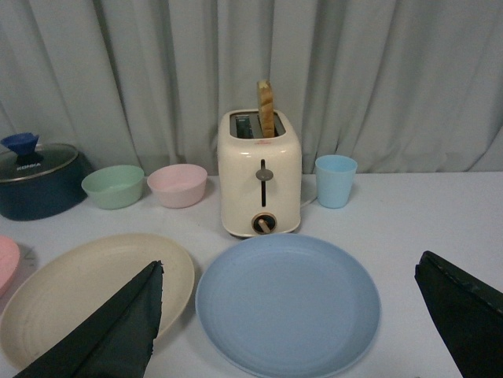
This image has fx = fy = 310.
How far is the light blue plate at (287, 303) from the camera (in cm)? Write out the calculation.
Physical span ≈ 21.8 cm
Opposite edges: (196, 305), (380, 305)
Span in the image = 380 − 196 = 184 px
Distance = focal length × physical span / span in the image = 310 × 21.8 / 184 = 36.7 cm
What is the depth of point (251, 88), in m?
0.598
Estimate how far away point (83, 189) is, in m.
0.593
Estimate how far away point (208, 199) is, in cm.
64.2
